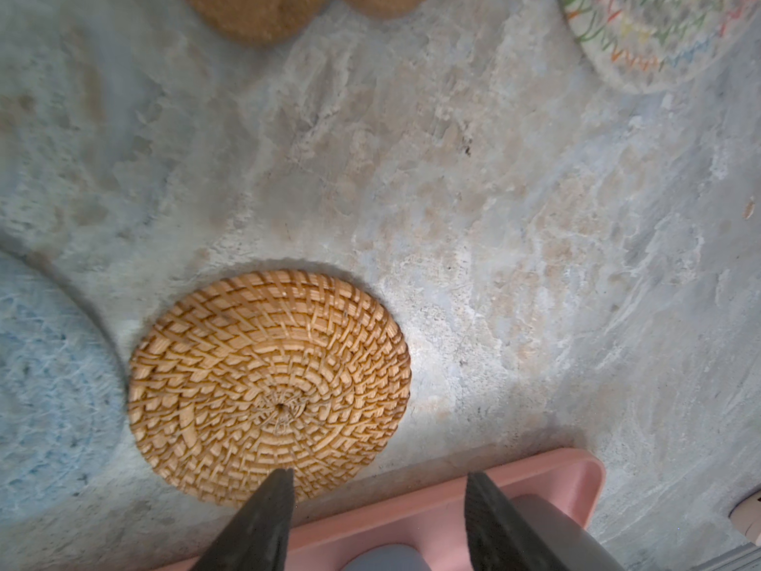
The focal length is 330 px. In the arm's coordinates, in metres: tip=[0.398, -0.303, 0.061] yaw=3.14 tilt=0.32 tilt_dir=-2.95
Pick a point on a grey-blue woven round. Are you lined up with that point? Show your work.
Grey-blue woven round: pixel (3, 371)
Spot straight below the gripper: (342, 381)
Offset right in the picture ≈ -0.101 m
Offset up in the picture ≈ 0.027 m
Picture right, in the arm's axes = (cos(yaw), sin(yaw)) = (cos(3.14), sin(3.14)) = (-1.000, 0.002)
Picture up, in the arm's axes = (-sin(yaw), cos(yaw)) = (-0.002, -1.000)
Move = offset right * picture right + offset up * picture up = -0.101 * (-1.000, 0.002) + 0.027 * (-0.002, -1.000) = (0.101, -0.027) m
Target = tip + move = (0.398, -0.303) + (0.101, -0.027) = (0.499, -0.330) m
Length of the move = sqrt(0.101^2 + (-0.027)^2) = 0.105 m
Lined up (within 0.02 m)? 0.105 >= 0.02, so no
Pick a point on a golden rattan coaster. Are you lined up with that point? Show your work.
Golden rattan coaster: pixel (270, 385)
Spot straight below the gripper: (342, 381)
Offset right in the picture ≈ -0.028 m
Offset up in the picture ≈ 0.003 m
Picture right, in the arm's axes = (cos(yaw), sin(yaw)) = (cos(3.14), sin(3.14)) = (-1.000, 0.002)
Picture up, in the arm's axes = (-sin(yaw), cos(yaw)) = (-0.002, -1.000)
Move = offset right * picture right + offset up * picture up = -0.028 * (-1.000, 0.002) + 0.003 * (-0.002, -1.000) = (0.028, -0.003) m
Target = tip + move = (0.398, -0.303) + (0.028, -0.003) = (0.426, -0.306) m
Length of the move = sqrt(0.028^2 + (-0.003)^2) = 0.028 m
Lined up (within 0.02 m)? 0.028 >= 0.02, so no
